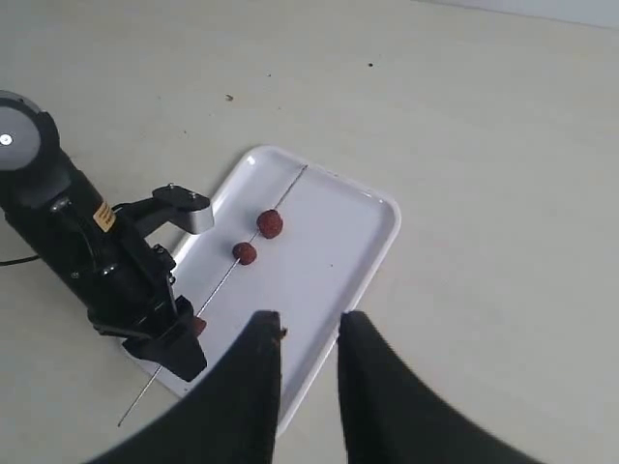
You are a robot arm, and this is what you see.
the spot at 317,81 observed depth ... 58.3 centimeters
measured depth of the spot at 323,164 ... 52.7 centimeters
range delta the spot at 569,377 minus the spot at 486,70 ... -15.0 centimeters
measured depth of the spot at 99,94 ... 64.8 centimeters
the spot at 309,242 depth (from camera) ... 48.6 centimeters
